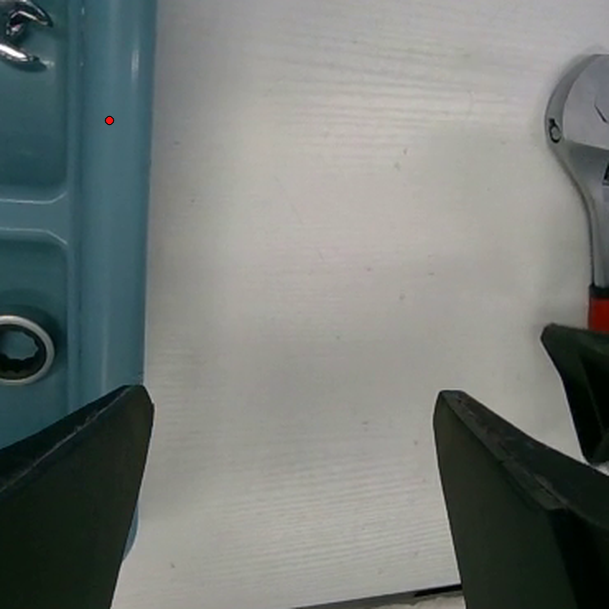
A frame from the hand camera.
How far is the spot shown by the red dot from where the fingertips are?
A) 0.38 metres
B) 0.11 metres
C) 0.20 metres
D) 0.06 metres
B
